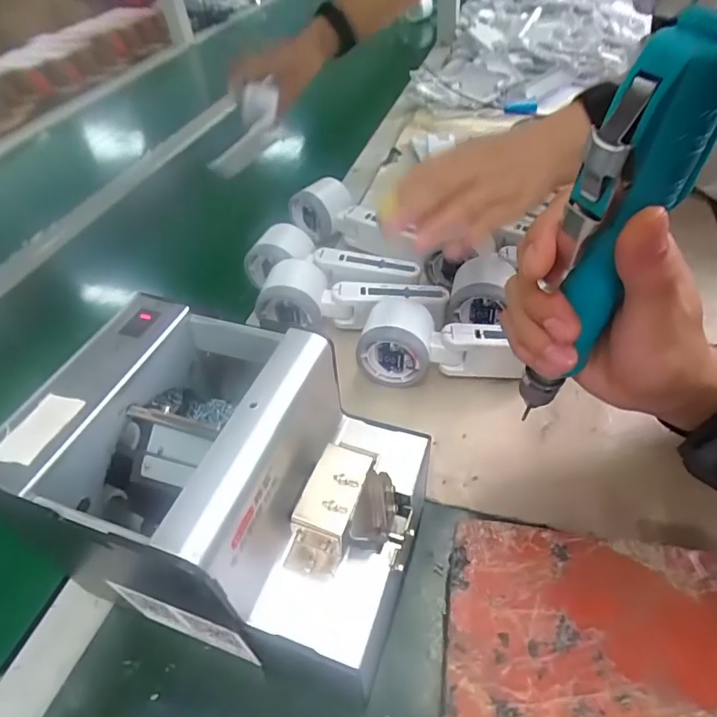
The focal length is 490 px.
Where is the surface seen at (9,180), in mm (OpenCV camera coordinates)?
(-848, -434, 1200)

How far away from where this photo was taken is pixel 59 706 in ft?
0.875

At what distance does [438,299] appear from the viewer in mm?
427

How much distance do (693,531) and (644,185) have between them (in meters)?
0.236

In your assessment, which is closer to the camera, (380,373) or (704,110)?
(704,110)

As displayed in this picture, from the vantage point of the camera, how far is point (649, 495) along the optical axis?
1.084ft

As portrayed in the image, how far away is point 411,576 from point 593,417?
0.181 meters

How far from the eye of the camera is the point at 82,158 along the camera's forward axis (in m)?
1.187

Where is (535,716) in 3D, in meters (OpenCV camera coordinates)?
(0.080, 0.161, 0.222)

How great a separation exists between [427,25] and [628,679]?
1.526 metres

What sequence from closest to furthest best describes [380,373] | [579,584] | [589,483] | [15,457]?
[15,457] < [579,584] < [589,483] < [380,373]

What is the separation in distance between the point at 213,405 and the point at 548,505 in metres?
0.230

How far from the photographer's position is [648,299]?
208 millimetres

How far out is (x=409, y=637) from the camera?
0.931 ft

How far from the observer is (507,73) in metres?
0.770

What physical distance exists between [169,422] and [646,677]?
0.253 meters

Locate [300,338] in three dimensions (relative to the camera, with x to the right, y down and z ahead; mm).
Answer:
(-29, -10, 246)

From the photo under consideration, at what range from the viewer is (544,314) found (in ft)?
0.775

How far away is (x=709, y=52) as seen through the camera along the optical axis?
161mm

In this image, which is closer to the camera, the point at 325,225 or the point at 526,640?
the point at 526,640

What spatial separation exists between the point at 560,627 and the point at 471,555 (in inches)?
2.09

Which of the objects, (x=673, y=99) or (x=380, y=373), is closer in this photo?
(x=673, y=99)

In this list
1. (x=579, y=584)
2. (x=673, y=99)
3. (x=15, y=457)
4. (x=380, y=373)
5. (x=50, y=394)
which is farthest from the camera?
(x=380, y=373)
